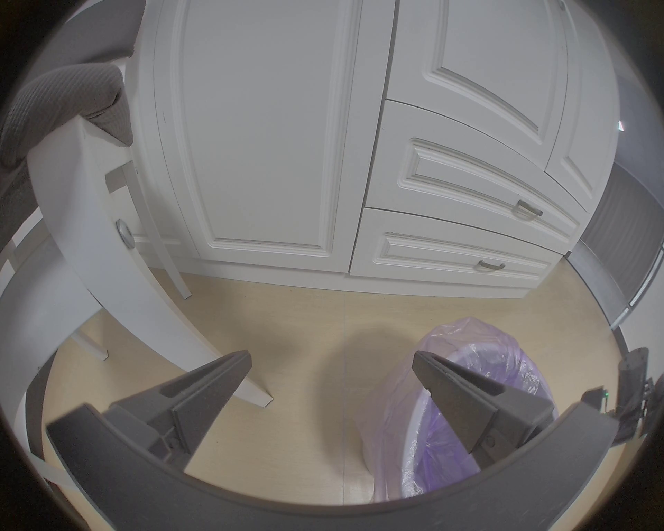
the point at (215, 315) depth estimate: 406 mm
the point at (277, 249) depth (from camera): 401 mm
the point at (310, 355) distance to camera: 368 mm
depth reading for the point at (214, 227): 359 mm
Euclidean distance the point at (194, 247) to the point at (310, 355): 398 mm
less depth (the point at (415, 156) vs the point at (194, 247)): the point at (415, 156)
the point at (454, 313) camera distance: 478 mm
